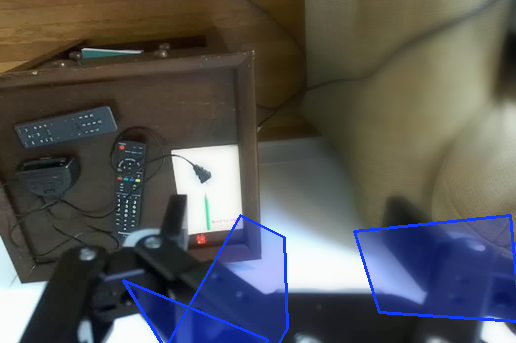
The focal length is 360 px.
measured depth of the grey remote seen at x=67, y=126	618mm
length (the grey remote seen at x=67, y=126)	173mm
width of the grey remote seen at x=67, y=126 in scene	45mm
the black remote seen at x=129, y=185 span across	46mm
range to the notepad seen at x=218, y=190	703mm
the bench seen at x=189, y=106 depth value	634mm
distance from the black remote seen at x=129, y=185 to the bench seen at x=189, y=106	183mm
